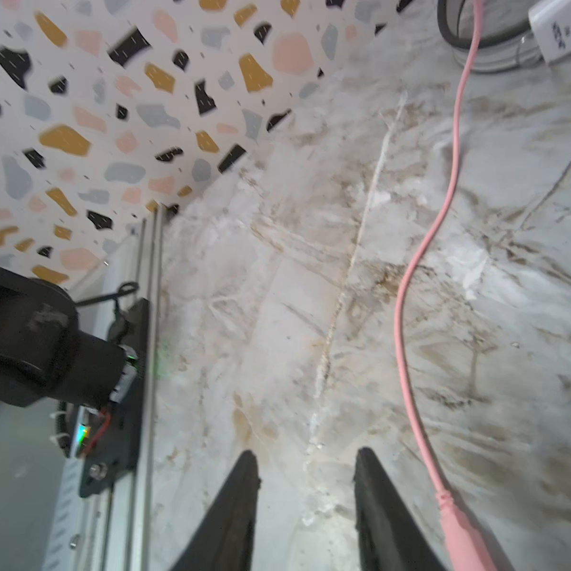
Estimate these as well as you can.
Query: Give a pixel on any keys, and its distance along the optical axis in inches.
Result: I don't see any keys in this image.
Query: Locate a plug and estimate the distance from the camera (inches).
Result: (462, 534), 6 inches
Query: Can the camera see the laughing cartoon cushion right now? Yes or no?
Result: No.
